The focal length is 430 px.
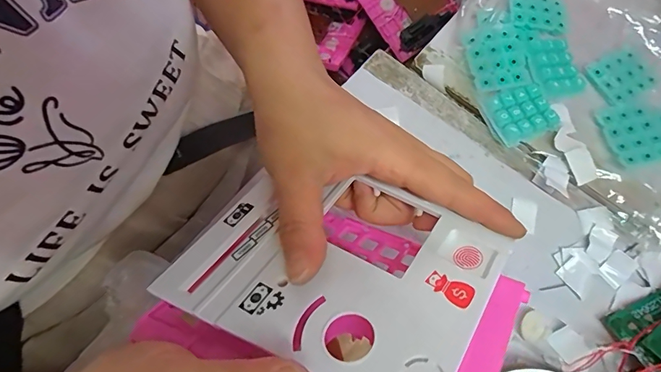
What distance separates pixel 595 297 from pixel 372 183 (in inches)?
8.22

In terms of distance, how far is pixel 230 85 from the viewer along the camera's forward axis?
1.423 feet

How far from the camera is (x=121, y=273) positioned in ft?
0.98

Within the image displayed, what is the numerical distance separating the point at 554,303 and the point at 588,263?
43mm

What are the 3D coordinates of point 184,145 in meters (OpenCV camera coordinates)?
(-0.119, -0.035, 0.373)

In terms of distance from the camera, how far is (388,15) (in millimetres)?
711

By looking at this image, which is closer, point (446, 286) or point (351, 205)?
point (446, 286)

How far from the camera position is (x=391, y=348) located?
0.18 meters

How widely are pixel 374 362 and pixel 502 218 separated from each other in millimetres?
98

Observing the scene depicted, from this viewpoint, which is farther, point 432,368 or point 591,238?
point 591,238

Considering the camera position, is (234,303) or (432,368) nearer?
(432,368)

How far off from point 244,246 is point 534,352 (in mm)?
227

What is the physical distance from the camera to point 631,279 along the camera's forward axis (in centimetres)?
30.8

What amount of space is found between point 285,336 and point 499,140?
0.811ft

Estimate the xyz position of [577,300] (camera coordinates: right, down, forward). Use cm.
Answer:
(19.0, 8.8, 30.6)

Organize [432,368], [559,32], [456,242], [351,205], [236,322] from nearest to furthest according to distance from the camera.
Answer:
[432,368]
[236,322]
[456,242]
[351,205]
[559,32]

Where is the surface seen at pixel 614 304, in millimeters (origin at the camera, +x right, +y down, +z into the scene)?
(219, 91, 305)

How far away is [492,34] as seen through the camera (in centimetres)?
35.8

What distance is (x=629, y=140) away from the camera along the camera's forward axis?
33.0 centimetres

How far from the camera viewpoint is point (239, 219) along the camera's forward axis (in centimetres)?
23.8

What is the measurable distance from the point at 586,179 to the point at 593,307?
0.10 m

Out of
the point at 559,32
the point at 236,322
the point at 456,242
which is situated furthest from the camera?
the point at 559,32

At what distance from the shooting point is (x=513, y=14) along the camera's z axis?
37.3cm
